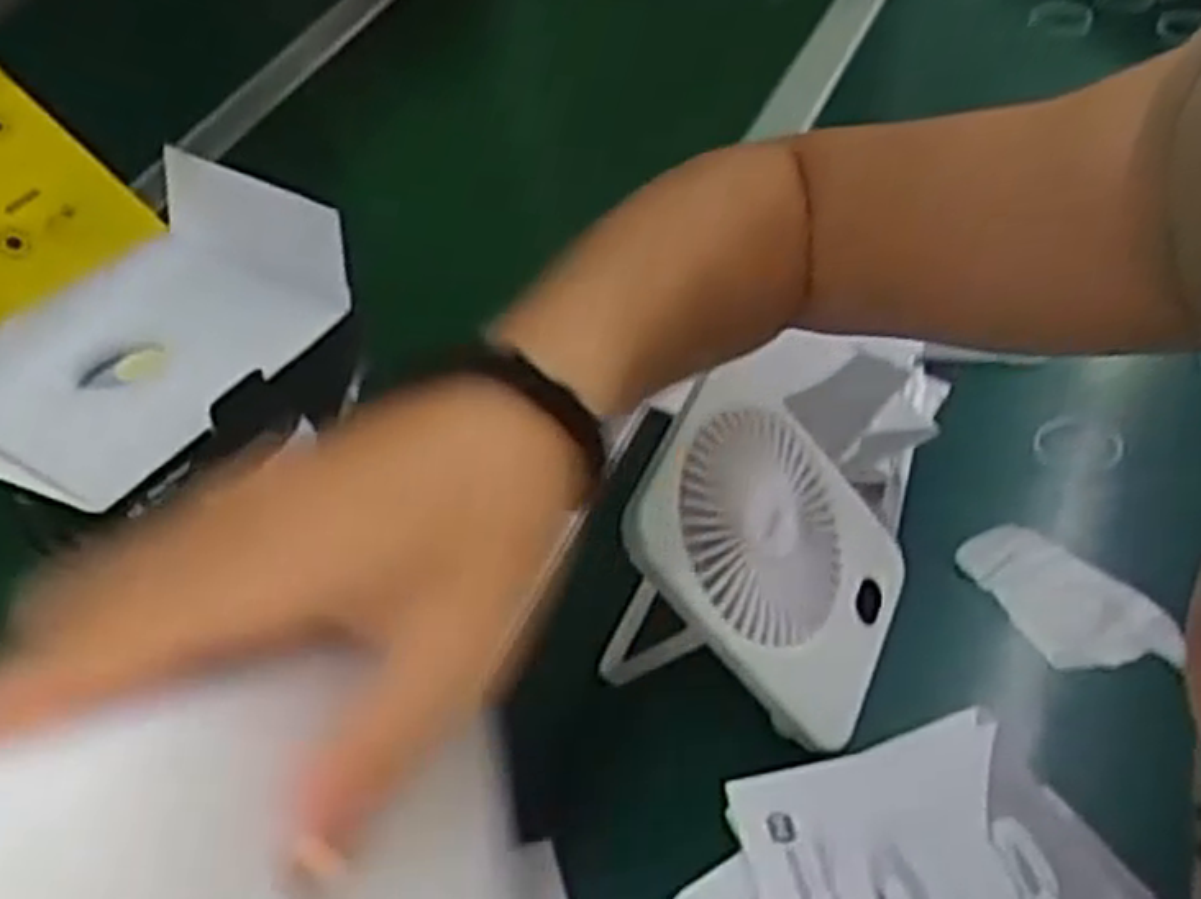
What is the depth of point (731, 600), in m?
0.554
